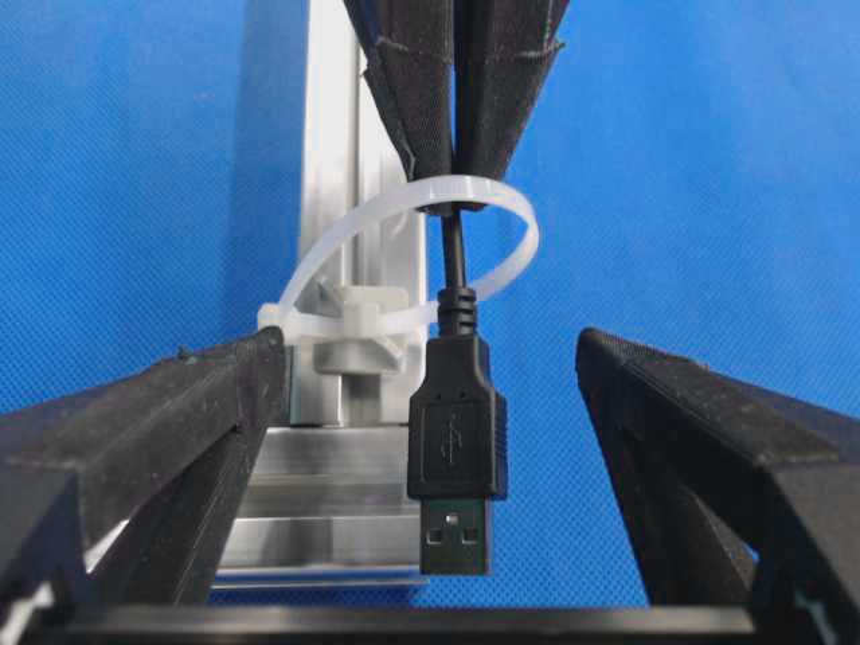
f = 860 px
[request] Tell me the distance from the camera to the plug. I need it in m. Tell me briefly.
[reply] Somewhere near 0.14m.
[request] The plug: how long? I need it in m. Tell me briefly.
[reply] Best guess, 0.04m.
